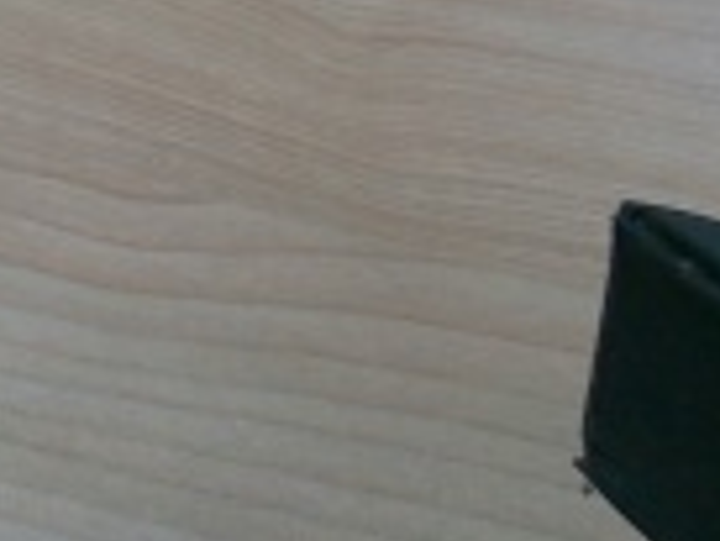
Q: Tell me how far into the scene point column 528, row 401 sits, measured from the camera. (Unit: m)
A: About 0.177 metres.
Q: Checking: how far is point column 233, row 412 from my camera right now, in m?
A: Somewhere near 0.166 metres.
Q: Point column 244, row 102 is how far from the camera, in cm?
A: Its depth is about 20.3 centimetres.
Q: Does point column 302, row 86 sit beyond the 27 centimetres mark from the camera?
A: no
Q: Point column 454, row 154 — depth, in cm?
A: Depth: 20.5 centimetres.
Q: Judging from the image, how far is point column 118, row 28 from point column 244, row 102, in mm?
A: My estimate is 30 millimetres.
